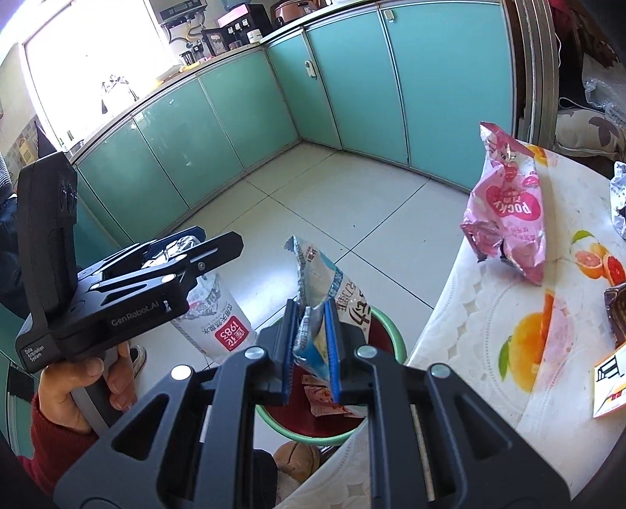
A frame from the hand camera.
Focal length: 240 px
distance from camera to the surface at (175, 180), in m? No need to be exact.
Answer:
1.17 m, roughly.
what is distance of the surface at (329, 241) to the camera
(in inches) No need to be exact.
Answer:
33 in from the camera.
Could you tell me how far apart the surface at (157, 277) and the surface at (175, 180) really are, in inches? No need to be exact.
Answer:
Around 53 in.
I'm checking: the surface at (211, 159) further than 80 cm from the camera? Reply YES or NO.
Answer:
YES.
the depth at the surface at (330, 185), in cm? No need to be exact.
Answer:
Roughly 108 cm.
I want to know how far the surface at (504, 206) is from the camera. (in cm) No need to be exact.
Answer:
Approximately 14 cm.
